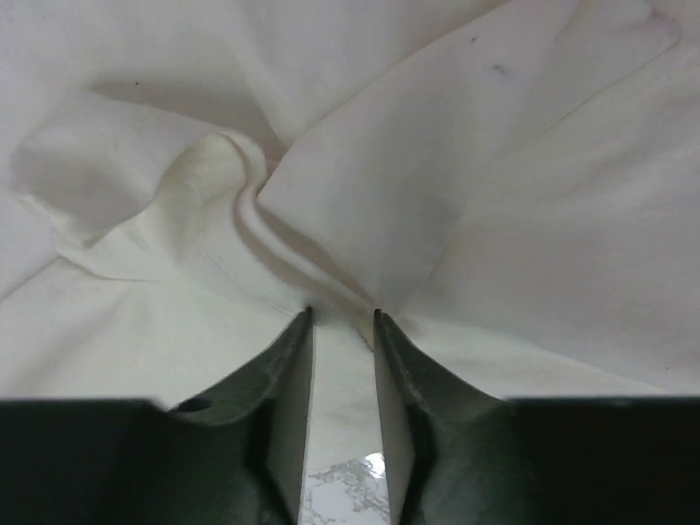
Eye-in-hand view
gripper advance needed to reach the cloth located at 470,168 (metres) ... 0.031
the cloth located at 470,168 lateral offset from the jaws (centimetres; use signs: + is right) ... 4.2
